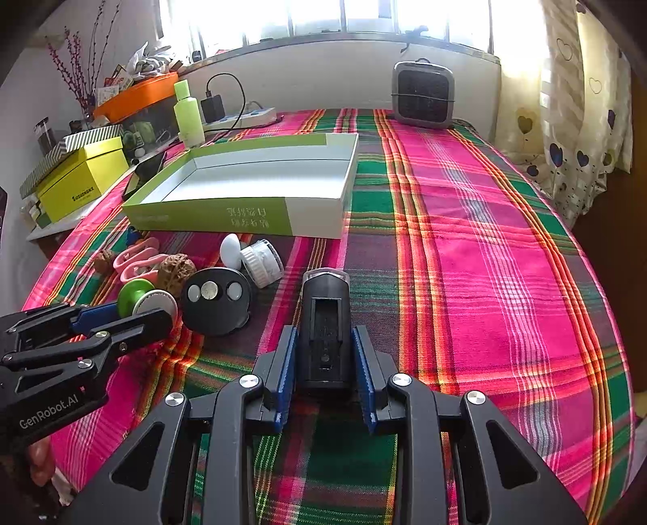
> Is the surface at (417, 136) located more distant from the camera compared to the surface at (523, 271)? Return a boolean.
true
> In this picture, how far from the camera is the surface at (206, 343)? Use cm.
13.2 cm
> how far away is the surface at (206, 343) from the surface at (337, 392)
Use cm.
8.3 cm
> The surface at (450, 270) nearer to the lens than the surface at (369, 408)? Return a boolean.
false
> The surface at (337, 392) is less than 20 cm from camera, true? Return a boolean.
true
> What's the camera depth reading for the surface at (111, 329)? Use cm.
8.9 cm
